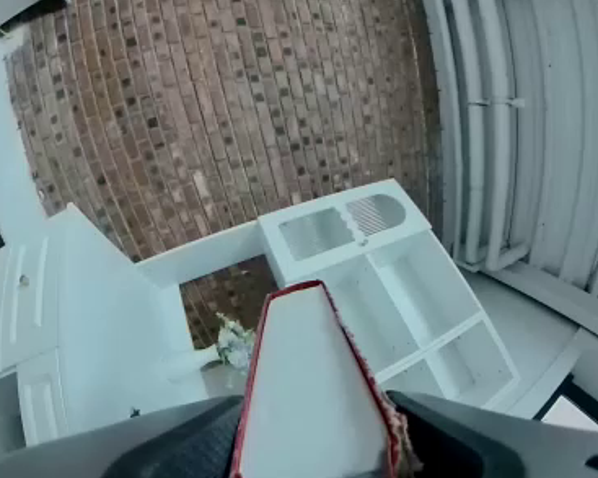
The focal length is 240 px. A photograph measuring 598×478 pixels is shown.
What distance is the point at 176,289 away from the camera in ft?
3.660

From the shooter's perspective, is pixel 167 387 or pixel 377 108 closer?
pixel 167 387

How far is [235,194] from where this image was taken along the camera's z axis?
1.238m

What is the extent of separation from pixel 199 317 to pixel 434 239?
130.3 centimetres

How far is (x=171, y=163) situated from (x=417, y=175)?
1.469 m

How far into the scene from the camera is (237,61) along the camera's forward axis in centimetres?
105.5

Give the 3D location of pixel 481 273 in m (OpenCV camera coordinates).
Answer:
(1.522, 0.246, 1.740)

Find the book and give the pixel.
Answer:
(313, 418)

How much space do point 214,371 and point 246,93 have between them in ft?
5.171

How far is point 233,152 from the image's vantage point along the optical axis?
1.176 metres

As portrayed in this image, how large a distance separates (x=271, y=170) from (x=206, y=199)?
0.355 metres

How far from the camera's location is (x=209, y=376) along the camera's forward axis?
137.4 cm

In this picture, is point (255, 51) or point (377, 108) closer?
point (255, 51)

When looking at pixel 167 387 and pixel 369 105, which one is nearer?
pixel 167 387

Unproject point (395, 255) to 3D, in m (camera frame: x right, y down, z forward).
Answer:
(0.453, 0.070, 1.110)

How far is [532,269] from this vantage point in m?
1.394

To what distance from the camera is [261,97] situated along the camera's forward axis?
3.729 ft

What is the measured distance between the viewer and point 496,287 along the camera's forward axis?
154.9 cm
